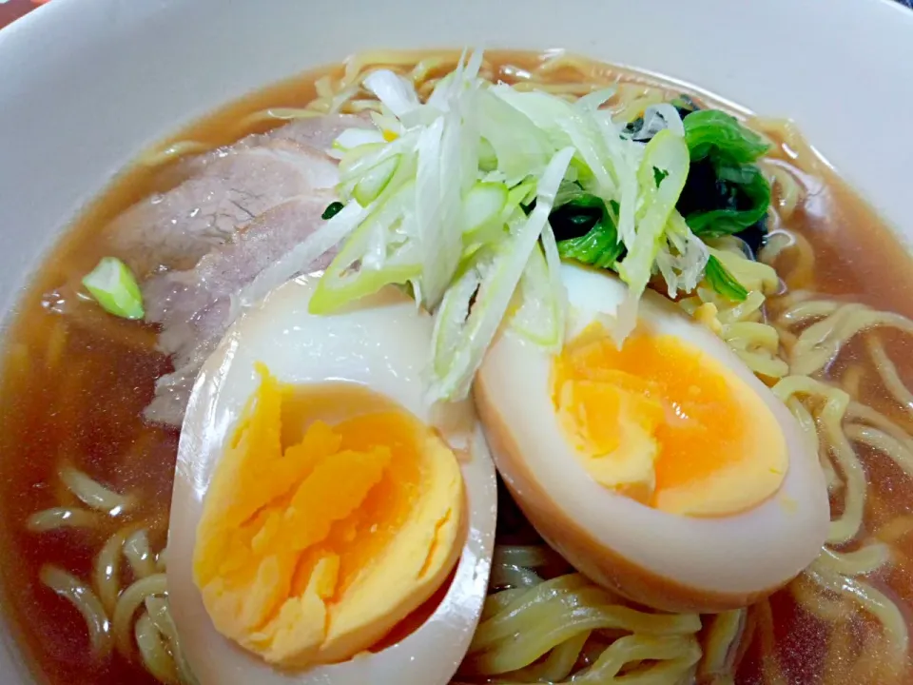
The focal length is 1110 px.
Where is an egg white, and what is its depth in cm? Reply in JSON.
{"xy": [623, 521], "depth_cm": 14.2}
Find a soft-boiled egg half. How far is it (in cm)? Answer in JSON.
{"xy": [651, 455], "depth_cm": 14.4}
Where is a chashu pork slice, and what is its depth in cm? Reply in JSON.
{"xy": [227, 193], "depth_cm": 20.7}
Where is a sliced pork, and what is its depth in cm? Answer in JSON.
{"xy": [224, 238], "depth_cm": 20.3}
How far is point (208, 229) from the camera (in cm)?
20.3
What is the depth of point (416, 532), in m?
0.144
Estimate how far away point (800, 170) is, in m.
0.230
